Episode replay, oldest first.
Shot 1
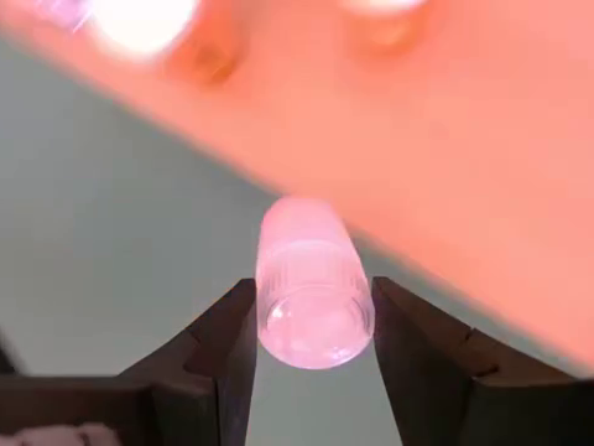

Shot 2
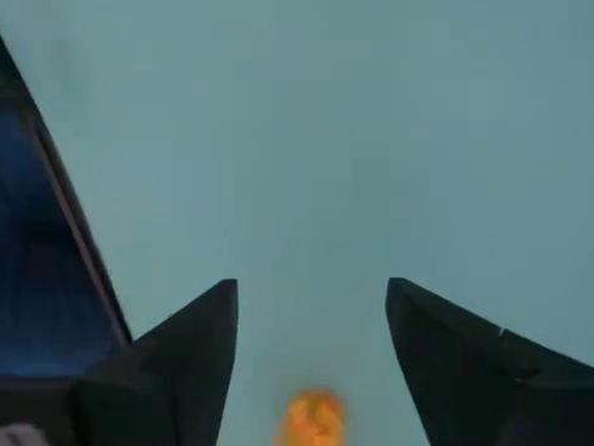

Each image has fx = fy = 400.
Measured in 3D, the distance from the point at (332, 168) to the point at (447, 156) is 6 cm.
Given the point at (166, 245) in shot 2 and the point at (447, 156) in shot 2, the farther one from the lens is the point at (166, 245) in shot 2.
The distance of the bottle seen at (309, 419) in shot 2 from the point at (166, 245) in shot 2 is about 14 cm.
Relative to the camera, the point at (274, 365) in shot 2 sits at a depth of 25 cm.
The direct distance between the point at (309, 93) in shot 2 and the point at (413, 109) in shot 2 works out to 6 cm.
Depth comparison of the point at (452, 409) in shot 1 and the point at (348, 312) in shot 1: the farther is the point at (348, 312) in shot 1.
